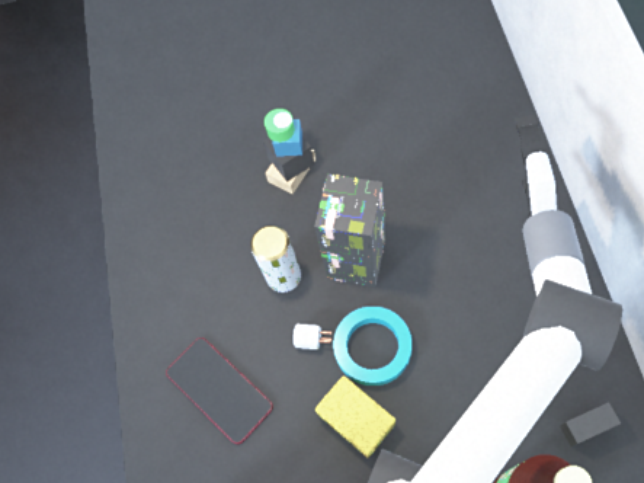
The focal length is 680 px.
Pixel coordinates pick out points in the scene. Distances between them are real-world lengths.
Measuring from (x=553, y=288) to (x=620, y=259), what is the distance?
313 mm

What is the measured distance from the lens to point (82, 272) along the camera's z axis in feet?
6.859

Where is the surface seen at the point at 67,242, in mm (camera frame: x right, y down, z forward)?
(-794, 3, 2138)

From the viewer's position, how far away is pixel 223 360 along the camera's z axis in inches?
39.01

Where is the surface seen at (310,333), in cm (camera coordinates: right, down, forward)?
(-1.6, 13.2, 96.4)

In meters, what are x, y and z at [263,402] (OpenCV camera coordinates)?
(-0.082, 0.228, 0.960)

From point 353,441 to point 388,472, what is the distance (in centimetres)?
17.8

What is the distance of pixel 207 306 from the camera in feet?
3.399

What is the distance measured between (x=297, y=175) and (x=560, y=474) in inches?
24.43

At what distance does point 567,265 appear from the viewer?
2.317 ft

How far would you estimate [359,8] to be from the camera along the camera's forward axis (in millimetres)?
1241

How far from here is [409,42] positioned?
119.9cm

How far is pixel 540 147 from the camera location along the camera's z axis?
79.1 centimetres

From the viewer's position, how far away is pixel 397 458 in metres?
0.740

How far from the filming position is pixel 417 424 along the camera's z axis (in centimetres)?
93.5
